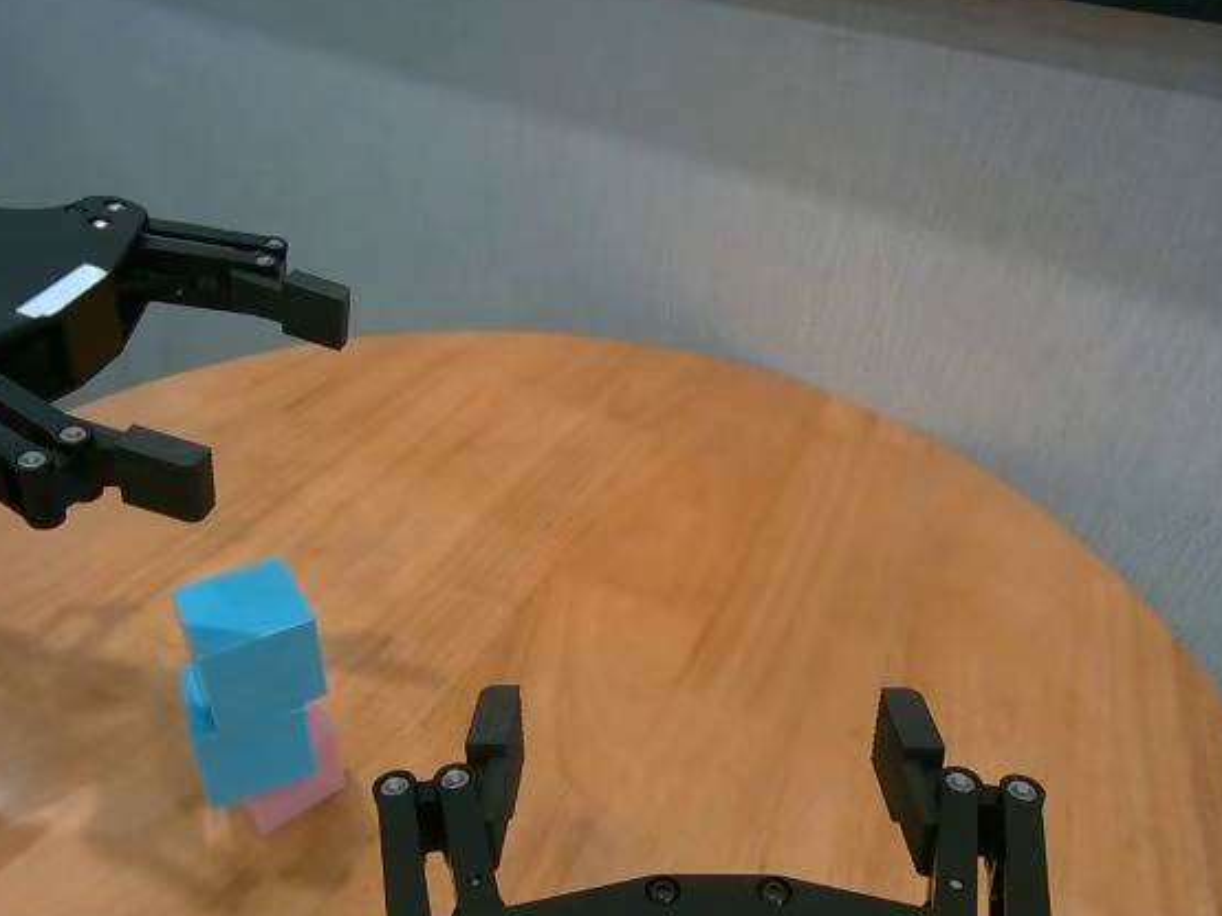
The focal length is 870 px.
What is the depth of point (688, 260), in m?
0.595
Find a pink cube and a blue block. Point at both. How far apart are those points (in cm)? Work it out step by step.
Pink cube: pixel (274, 809), depth ≈ 27.2 cm
Blue block: pixel (249, 622), depth ≈ 22.6 cm
Difference in the image plane ≈ 6.8 cm
Depth difference = 27.2 - 22.6 = 4.6 cm
Straight-line distance = sqrt(difference in the image plane^2 + depth difference^2) = sqrt(6.8^2 + 4.6^2) = 8.2 cm
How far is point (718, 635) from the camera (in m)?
0.372
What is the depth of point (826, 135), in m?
0.500
